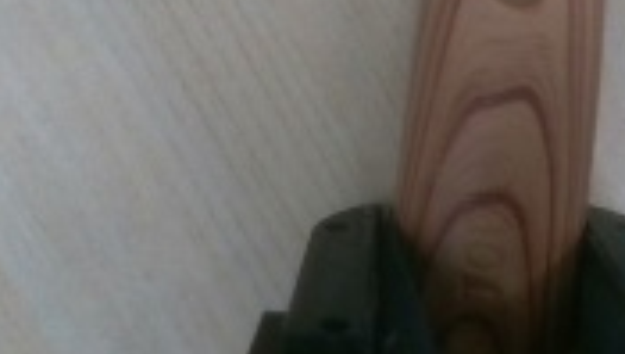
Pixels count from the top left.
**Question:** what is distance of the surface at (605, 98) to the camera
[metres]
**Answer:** 0.106 metres

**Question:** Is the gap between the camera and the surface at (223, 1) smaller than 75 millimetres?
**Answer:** no

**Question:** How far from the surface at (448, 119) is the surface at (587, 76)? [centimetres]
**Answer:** 1.6 centimetres

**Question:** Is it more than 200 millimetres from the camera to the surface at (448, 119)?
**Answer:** no

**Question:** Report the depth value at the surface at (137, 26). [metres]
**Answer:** 0.113 metres

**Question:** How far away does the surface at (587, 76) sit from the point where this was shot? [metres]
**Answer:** 0.083 metres

